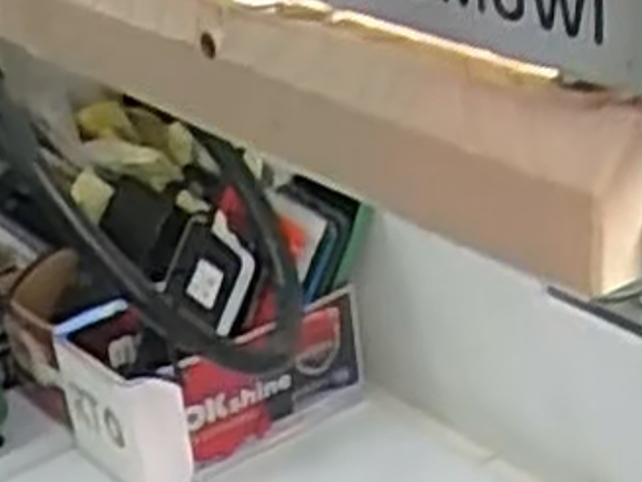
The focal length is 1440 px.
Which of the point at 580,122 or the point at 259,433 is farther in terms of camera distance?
the point at 259,433

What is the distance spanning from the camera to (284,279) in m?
0.876

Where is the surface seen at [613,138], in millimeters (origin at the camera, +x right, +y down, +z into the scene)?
(61, -21, 305)

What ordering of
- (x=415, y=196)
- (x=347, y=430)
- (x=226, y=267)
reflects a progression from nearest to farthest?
(x=415, y=196) → (x=226, y=267) → (x=347, y=430)

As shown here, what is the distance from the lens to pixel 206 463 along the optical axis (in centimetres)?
93.1

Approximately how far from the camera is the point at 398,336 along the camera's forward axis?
0.993m

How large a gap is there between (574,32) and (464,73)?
0.042 m

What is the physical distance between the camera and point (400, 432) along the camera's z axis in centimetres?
96.6

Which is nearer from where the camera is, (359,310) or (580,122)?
(580,122)

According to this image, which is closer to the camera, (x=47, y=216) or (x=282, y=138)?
(x=282, y=138)

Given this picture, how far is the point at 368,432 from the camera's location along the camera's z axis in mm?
970

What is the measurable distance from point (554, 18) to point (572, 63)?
0.040 ft

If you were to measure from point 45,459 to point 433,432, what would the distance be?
26.4cm

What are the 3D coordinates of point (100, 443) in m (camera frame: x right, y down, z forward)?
(-0.142, 0.130, 0.921)

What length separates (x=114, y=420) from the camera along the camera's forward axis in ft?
2.923

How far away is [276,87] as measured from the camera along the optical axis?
385mm

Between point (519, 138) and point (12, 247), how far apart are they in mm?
739

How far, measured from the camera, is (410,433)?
3.177 feet

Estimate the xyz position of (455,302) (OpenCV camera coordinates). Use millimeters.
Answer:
(88, 41, 954)

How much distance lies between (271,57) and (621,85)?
0.372 feet

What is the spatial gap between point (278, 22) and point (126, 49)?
2.64 inches

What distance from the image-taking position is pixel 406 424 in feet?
3.197

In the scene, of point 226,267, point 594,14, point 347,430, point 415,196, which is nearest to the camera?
point 594,14
